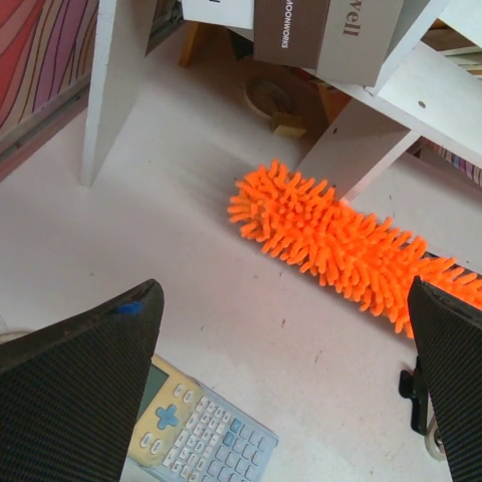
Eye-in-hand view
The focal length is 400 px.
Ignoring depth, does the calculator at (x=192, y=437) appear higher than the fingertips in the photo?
No.
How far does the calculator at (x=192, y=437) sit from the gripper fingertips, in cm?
25.7 cm.
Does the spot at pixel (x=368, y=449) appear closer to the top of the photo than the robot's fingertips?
No.
